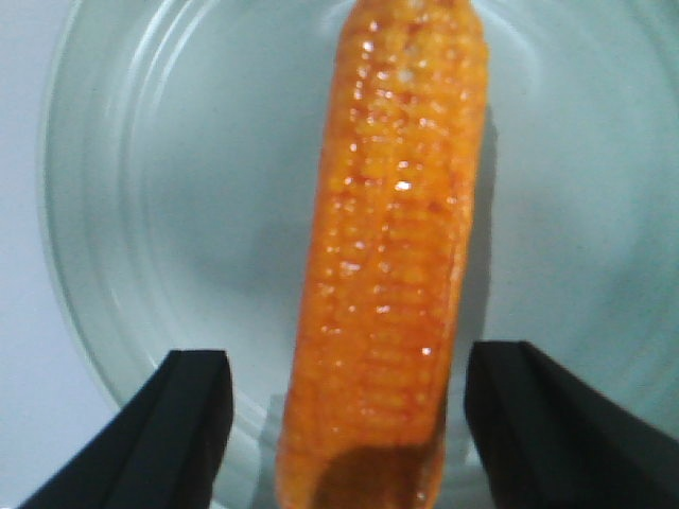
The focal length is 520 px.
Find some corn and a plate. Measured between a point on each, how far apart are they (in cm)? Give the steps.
Corn: at (362, 442), depth ≈ 11.6 cm
Plate: at (185, 121), depth ≈ 16.2 cm
Gap in the image plane ≈ 9.7 cm
Depth gap = 16.2 − 11.6 = 4.6 cm
Total distance = √(gap in the image plane² + depth gap²) = √(9.7² + 4.6²) = 10.7 cm
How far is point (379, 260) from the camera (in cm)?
11.3
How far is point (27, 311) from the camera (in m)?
0.199
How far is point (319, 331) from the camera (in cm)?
11.8
